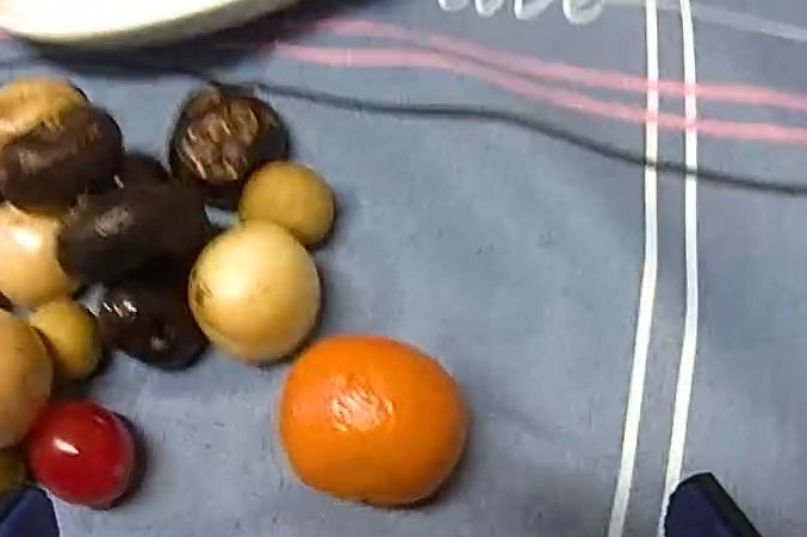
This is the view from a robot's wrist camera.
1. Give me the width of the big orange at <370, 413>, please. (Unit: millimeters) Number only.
45
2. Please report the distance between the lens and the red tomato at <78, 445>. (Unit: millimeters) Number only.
189
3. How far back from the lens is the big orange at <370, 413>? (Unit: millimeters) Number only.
166
